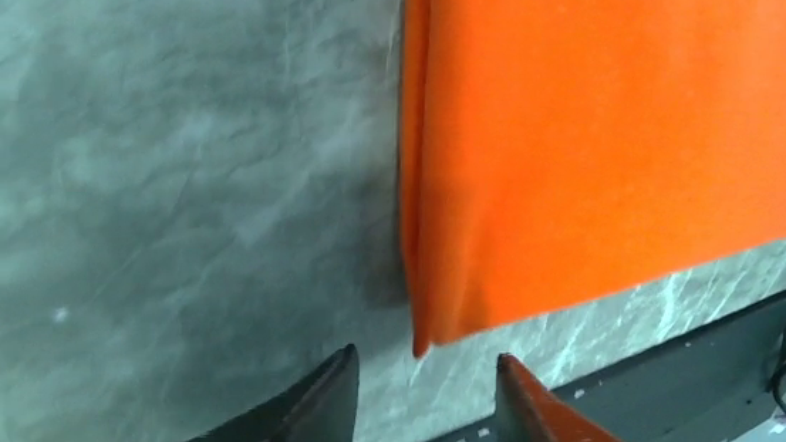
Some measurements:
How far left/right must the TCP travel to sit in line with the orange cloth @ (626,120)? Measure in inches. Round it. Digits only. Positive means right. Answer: 2
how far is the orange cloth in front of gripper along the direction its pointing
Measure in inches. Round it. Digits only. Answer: 2
